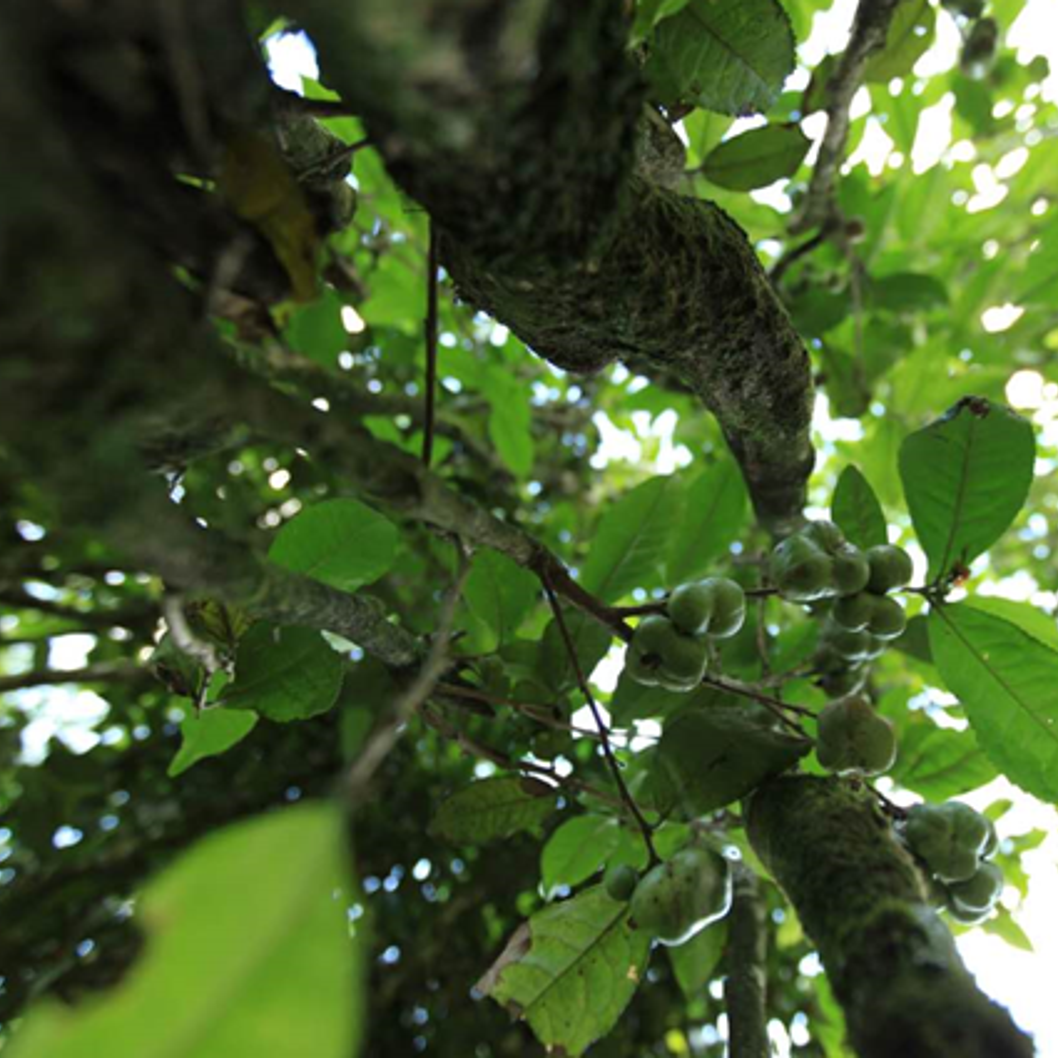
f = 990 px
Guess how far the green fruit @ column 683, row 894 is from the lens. 25.5 centimeters
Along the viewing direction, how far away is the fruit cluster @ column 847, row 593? 28.5 centimeters
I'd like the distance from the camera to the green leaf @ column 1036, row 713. 27.1 centimeters
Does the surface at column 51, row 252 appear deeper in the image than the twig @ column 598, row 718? No
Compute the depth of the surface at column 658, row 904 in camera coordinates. 25.7 centimeters
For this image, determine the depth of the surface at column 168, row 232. 14.5 centimeters
